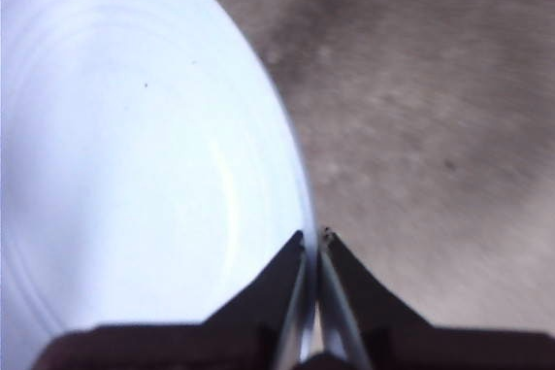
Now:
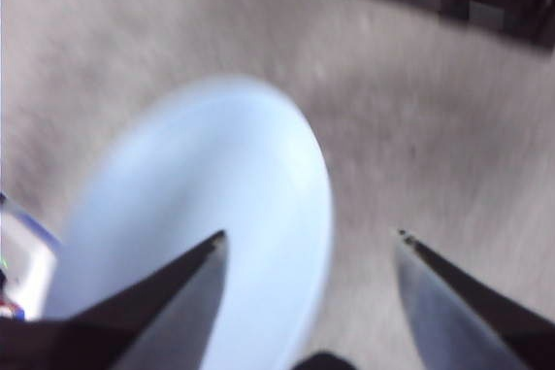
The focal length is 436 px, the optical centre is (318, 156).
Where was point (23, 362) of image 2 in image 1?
on the gripper
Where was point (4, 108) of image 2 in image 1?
out of view
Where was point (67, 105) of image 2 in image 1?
hidden
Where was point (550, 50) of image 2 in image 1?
out of view
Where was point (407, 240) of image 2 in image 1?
on the gripper
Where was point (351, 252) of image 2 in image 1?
hidden
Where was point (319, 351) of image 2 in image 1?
out of view
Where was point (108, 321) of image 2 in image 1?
on the gripper
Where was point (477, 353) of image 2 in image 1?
on the gripper
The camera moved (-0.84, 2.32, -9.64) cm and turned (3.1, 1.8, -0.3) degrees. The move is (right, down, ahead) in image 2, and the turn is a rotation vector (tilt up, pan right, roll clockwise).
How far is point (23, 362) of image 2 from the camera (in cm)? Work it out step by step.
In image 1: it moves with the camera, so can't triangulate
Depth ≈ 5.2 cm
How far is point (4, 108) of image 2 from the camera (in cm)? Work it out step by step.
In image 1: out of view, so can't triangulate
Depth ≈ 55.1 cm
